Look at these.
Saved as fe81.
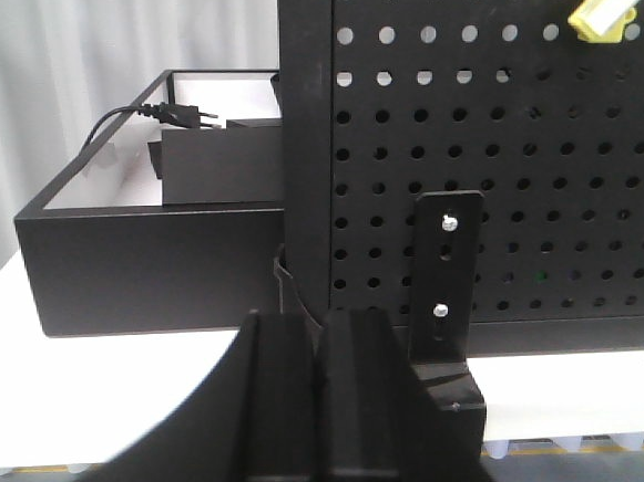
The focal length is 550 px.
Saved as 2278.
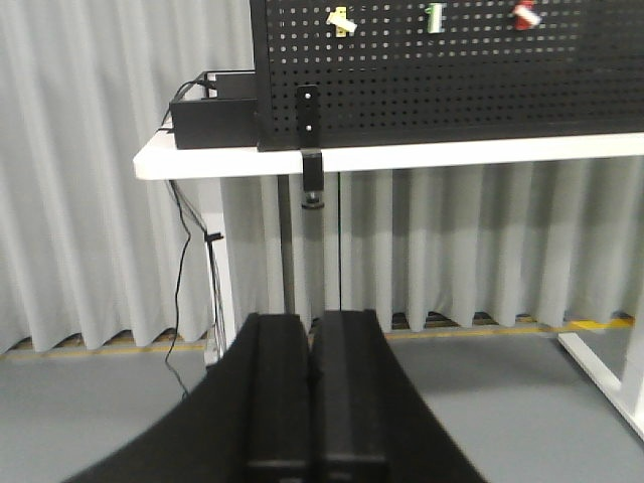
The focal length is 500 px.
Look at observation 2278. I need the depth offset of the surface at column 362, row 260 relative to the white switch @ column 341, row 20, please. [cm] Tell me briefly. 95.2 cm farther.
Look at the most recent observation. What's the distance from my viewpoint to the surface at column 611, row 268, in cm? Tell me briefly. 164.6 cm, roughly.
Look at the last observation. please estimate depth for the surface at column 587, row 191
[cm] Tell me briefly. Close to 156.0 cm.
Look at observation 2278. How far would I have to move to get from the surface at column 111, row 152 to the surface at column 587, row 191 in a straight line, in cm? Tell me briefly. ~143.6 cm
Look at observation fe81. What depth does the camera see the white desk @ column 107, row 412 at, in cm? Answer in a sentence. I'd say 25.7 cm.
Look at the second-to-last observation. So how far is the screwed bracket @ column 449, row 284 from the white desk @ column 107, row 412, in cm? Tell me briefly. About 16.8 cm, straight-line.
